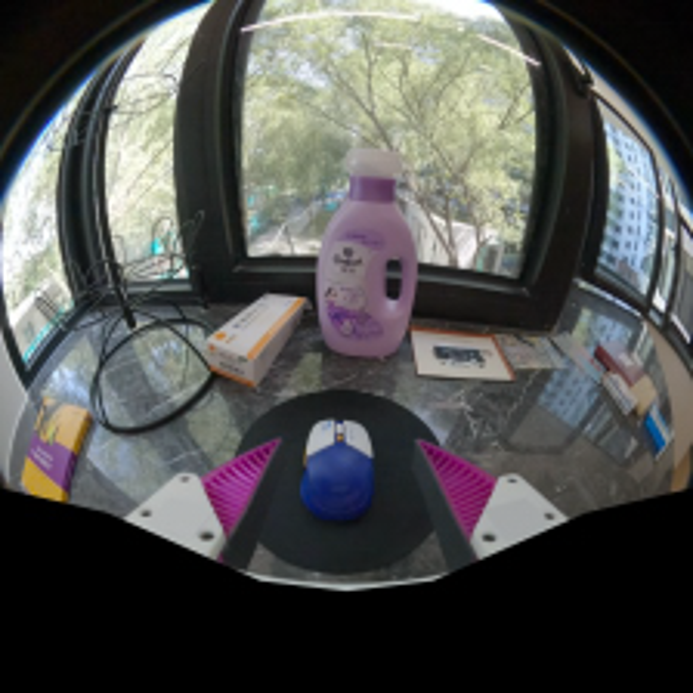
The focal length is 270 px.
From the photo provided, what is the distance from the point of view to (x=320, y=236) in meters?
0.441

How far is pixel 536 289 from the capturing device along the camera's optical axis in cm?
40.5

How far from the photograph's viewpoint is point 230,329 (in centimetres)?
33.2

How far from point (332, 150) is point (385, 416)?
0.400 meters

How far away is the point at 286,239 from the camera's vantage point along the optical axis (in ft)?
1.470

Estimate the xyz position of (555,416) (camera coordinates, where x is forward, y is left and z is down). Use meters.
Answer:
(0.292, -0.300, 0.102)

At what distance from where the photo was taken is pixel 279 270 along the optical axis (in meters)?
0.431

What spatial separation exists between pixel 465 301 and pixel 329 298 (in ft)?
0.820

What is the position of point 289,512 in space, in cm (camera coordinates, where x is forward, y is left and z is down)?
(20.6, 5.2, 15.0)

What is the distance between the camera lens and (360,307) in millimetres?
333

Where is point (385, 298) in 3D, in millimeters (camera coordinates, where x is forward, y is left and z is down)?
(339, -49, -60)

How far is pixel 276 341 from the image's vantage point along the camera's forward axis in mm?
359

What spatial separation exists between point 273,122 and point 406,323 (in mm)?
394

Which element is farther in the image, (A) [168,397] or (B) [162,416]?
(A) [168,397]

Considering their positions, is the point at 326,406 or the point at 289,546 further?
the point at 326,406

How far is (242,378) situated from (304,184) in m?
0.321

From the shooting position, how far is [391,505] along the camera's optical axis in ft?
0.704

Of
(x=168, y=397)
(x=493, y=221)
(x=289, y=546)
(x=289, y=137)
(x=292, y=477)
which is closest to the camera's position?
(x=289, y=546)

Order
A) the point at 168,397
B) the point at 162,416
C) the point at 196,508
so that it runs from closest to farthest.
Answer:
the point at 196,508 → the point at 162,416 → the point at 168,397

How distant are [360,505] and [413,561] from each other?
0.074 meters

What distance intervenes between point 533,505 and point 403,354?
0.331m

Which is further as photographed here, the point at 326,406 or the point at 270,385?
the point at 270,385

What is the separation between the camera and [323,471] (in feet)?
0.663
